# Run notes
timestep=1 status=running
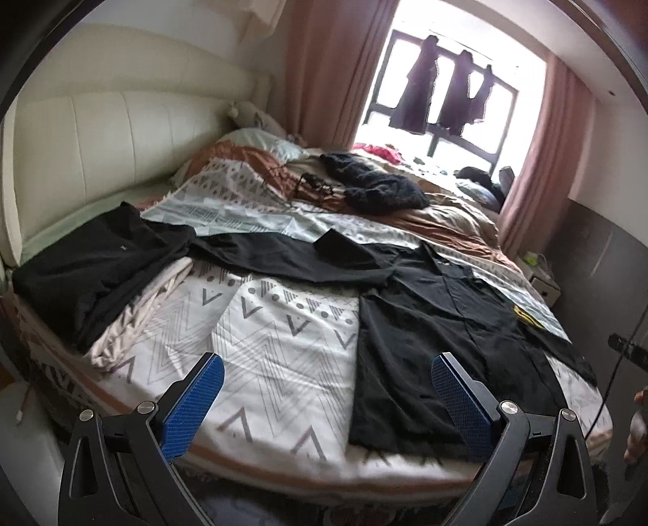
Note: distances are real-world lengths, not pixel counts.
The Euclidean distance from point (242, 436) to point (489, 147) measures 314 cm.
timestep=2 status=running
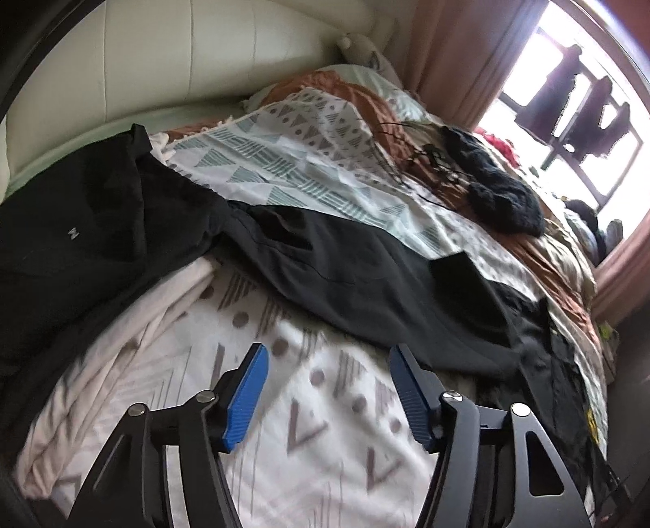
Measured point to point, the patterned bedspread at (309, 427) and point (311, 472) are 4 cm apart.
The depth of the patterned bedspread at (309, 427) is 16 cm.
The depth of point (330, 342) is 22 cm.
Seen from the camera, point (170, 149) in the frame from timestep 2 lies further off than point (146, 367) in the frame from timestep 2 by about 16 cm.
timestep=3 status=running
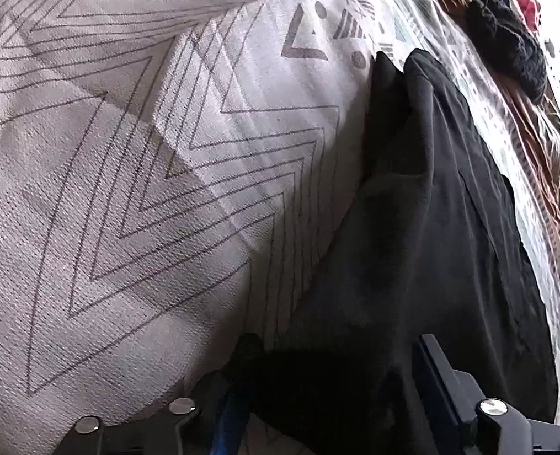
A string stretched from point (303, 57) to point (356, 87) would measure 5 cm.
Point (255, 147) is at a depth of 14 cm.
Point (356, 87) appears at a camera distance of 21 cm.
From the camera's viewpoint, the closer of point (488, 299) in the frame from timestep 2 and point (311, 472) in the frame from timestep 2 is point (311, 472) in the frame from timestep 2.
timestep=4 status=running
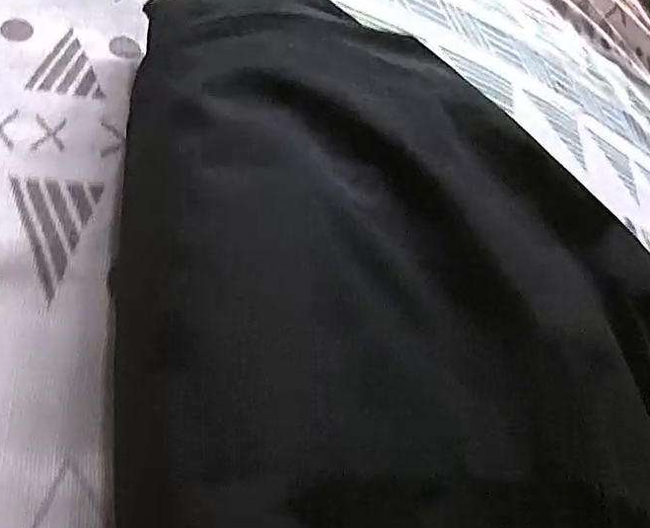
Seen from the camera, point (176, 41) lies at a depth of 20 cm.
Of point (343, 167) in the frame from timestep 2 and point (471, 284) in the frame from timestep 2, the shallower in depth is point (471, 284) in the frame from timestep 2.
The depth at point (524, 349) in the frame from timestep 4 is 18 cm.
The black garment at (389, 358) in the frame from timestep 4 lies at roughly 15 cm from the camera.
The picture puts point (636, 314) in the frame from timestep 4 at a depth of 22 cm.
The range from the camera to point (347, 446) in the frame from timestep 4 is 13 cm.
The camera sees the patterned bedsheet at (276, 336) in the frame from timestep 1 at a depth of 37 cm.
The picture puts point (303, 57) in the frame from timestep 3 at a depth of 18 cm.
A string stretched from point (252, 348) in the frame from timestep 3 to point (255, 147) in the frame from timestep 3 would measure 8 cm.
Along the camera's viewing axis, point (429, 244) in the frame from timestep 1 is 89 cm out.
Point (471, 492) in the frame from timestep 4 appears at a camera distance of 15 cm.
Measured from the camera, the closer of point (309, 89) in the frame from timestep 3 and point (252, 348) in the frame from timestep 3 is point (252, 348) in the frame from timestep 3.
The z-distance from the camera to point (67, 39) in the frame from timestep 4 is 22 cm.
